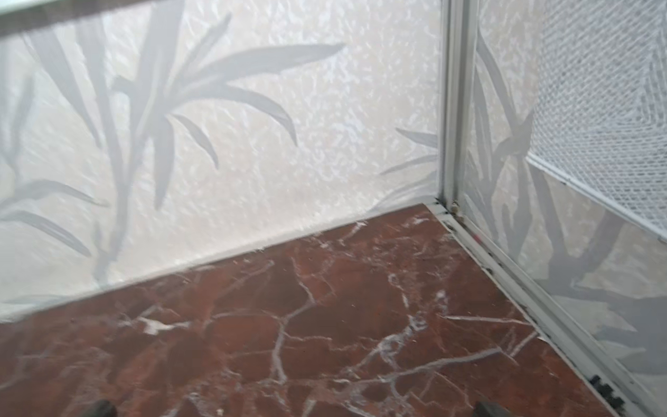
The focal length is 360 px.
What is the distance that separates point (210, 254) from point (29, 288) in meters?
0.301

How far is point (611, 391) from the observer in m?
0.359

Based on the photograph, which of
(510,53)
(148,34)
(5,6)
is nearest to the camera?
(5,6)

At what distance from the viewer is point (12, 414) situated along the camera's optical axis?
375mm

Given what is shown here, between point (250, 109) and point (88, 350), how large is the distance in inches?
14.88

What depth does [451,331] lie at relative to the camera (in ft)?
1.344

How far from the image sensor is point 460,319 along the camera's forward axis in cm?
42.0

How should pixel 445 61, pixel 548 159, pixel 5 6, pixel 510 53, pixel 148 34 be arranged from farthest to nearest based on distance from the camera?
pixel 445 61 > pixel 510 53 > pixel 148 34 > pixel 5 6 > pixel 548 159

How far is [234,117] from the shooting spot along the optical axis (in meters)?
0.504

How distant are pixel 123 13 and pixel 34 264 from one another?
1.293 feet

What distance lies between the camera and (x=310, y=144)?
554mm

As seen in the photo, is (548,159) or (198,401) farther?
(198,401)

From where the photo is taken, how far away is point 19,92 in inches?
16.14

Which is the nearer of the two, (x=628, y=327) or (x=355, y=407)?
(x=355, y=407)

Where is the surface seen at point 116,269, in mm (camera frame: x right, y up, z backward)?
(-366, -97, -559)

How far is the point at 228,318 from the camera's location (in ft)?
1.499

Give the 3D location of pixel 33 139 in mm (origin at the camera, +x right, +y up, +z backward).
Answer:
(-409, 88, -438)

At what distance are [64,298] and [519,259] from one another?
70.9 centimetres

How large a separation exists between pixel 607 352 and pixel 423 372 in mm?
205

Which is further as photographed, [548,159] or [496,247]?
[496,247]

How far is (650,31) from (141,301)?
0.579 m

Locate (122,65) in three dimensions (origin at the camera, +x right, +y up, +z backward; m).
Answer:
(-0.274, 0.173, -0.432)

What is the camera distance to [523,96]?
1.501 ft
